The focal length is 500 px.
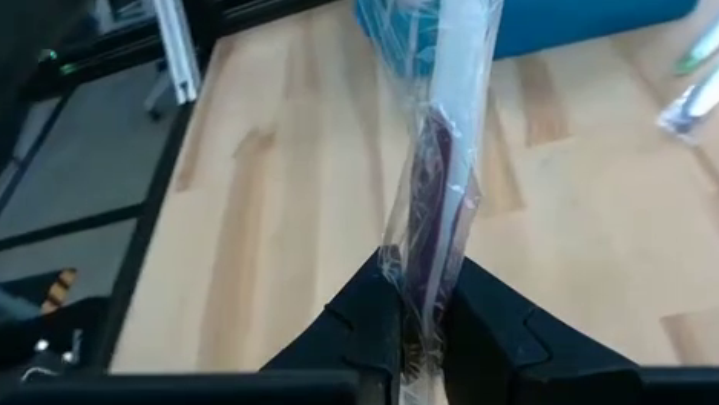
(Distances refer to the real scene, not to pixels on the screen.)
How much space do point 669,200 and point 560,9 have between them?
6.26 inches

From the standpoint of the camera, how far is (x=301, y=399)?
0.119ft

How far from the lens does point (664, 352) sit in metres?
0.221

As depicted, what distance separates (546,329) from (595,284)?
207 millimetres

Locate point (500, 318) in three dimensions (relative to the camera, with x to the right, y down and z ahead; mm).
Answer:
(20, 17, 71)

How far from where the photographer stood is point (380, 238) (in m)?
0.315

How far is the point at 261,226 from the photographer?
35.8 centimetres

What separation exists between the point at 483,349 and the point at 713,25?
0.376 metres

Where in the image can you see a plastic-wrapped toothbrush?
(431, 144)

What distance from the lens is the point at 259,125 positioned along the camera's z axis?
437 millimetres

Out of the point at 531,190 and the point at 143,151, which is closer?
the point at 531,190

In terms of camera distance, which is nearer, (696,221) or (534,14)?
(696,221)

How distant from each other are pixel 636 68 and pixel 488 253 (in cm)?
17.5

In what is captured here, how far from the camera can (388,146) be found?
0.366m

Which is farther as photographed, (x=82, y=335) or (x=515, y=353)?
(x=82, y=335)

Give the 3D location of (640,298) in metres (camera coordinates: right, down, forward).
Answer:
(0.137, 0.047, 0.239)

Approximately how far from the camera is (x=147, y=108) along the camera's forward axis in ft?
1.724

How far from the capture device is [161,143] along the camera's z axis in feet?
1.552
